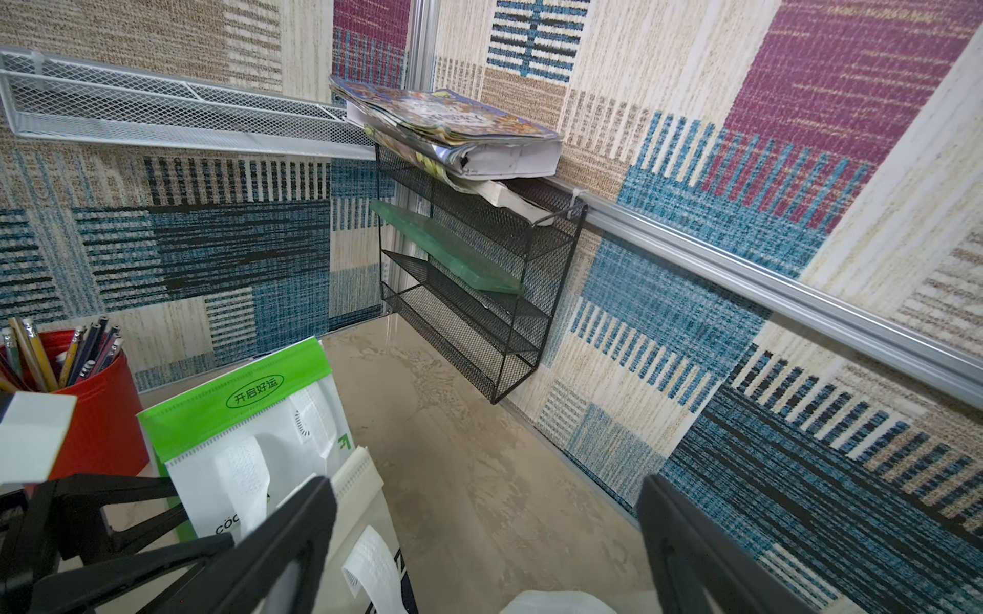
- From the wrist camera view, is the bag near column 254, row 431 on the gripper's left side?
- Yes.
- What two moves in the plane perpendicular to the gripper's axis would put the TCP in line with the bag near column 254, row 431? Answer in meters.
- Left by 0.169 meters, down by 0.100 meters.
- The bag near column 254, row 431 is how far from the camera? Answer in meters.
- 0.249 meters.
